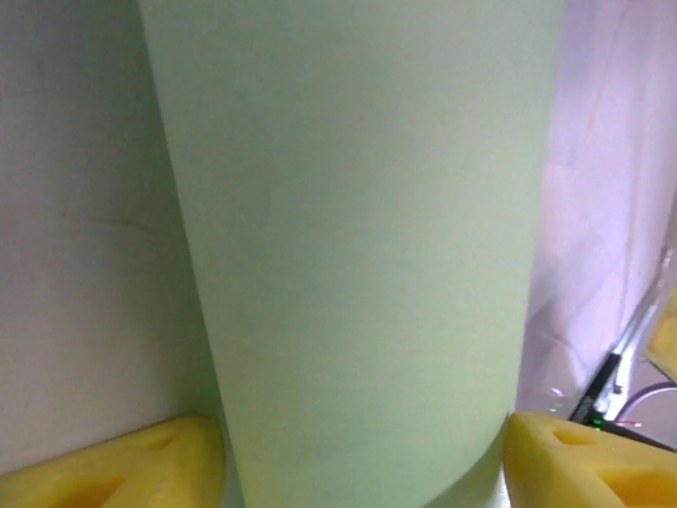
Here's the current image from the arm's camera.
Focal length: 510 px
**Tell me which of pixel x=407, y=349 and pixel x=539, y=323 sits nearer to the lens.**
pixel x=407, y=349

**For this image, determine the depth of pixel x=376, y=244. (in inches) Round it. Digits only.**
3

**I wonder if pixel x=548, y=244 is further away from the camera than pixel x=487, y=84.**
yes

**Checking: how far is pixel x=252, y=176 from my camera right now? (in inches) Round it. Digits only.**
3

**Estimate the true distance between pixel x=352, y=127 and pixel x=539, y=323. (in inches) Round it. Digits only.**
8

**Measure how far pixel x=548, y=244 and pixel x=487, y=84 are from each other. (in inches) Round it. Digits only.**
7

